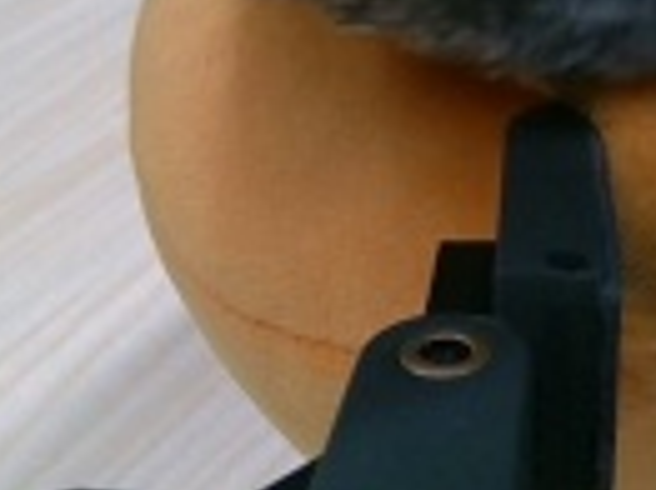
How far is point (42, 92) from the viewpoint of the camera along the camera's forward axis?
0.349m

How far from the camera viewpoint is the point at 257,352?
0.410ft

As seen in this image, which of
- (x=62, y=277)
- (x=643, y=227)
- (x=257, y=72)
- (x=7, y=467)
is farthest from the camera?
(x=62, y=277)

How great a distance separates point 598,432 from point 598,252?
0.044 ft

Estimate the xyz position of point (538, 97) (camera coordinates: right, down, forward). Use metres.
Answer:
(0.019, -0.013, 0.098)

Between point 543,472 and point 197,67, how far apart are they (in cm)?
6.2

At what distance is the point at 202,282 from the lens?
0.415 feet

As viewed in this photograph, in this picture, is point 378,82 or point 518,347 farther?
point 378,82

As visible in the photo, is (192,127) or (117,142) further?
(117,142)

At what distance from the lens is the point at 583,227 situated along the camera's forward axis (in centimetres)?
8.0

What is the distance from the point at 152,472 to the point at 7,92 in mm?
164

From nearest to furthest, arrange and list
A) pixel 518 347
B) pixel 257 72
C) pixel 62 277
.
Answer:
pixel 518 347, pixel 257 72, pixel 62 277

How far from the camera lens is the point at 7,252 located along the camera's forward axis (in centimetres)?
29.8

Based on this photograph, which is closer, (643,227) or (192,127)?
(643,227)

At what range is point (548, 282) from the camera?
75mm

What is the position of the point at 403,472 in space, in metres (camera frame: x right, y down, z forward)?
(0.004, 0.013, 0.063)

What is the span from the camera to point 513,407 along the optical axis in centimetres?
6.6

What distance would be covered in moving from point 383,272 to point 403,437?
0.143ft

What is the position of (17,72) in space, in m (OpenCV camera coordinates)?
(-0.094, -0.055, 0.362)

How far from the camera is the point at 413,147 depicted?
10.5 cm

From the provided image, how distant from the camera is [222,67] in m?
0.118
